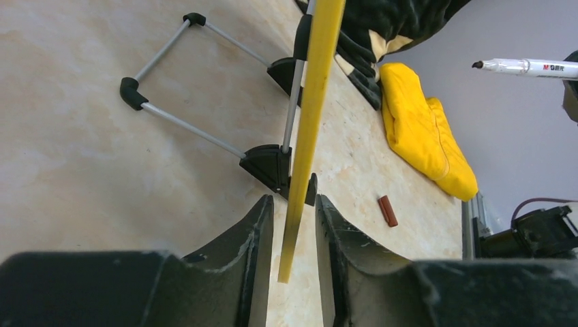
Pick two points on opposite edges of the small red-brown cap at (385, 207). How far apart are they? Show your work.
Real size ≈ 4.0 cm
Opposite edges: (381, 197), (393, 227)
Size in the image = √((393 − 381)² + (227 − 197)²) = 32 px
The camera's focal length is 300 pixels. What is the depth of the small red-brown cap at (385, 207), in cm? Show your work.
Depth = focal length × real size ÷ size in the image = 300 × 4.0 ÷ 32 = 37.5 cm
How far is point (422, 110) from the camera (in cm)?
63.7
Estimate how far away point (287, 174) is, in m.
0.236
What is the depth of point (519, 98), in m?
0.713
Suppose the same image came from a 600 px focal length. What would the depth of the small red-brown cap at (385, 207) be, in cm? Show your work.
Depth = focal length × real size ÷ size in the image = 600 × 4.0 ÷ 32 = 75.0 cm
